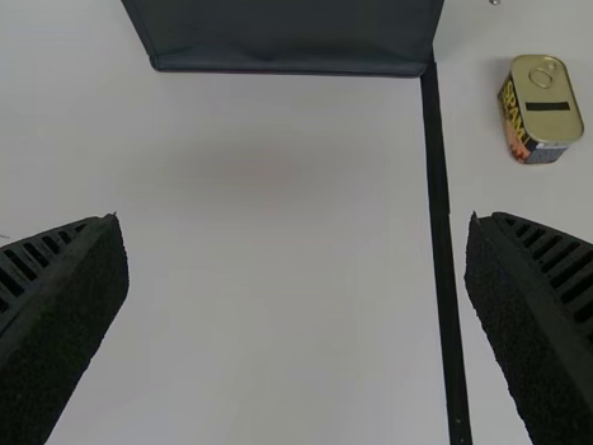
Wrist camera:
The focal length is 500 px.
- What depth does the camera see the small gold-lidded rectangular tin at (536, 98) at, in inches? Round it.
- I'd estimate 18 in.
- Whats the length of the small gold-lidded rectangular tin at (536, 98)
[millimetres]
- I'd guess 106 mm.
